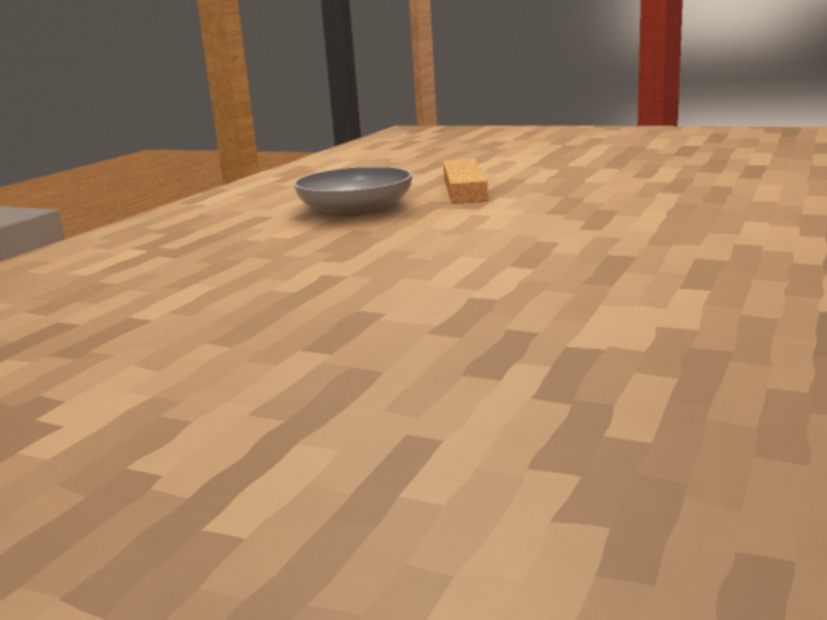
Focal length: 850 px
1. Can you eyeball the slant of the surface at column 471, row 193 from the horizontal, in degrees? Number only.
90
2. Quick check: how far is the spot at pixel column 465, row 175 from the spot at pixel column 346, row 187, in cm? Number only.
11.9
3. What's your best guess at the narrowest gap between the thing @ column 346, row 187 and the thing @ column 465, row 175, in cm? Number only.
3.7
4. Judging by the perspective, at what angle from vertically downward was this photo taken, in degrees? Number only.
70
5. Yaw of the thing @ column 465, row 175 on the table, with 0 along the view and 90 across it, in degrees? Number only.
0
